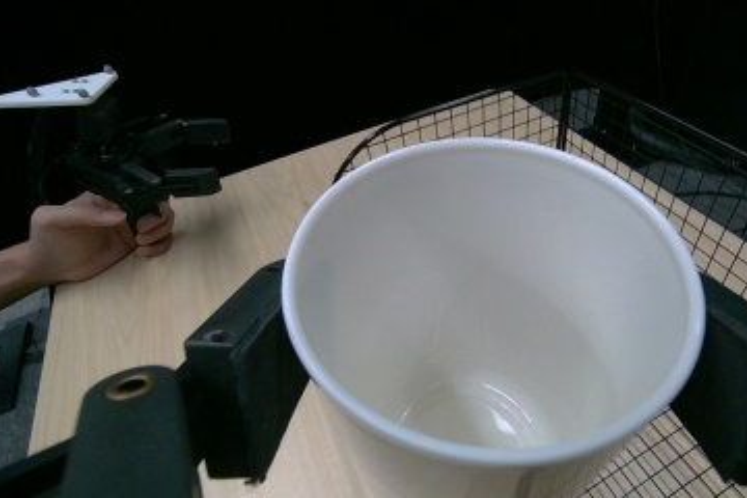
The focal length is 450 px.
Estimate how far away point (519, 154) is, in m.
0.08
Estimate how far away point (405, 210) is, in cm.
9.2
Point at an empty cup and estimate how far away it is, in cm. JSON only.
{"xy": [490, 312], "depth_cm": 11.8}
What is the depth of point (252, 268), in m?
0.45
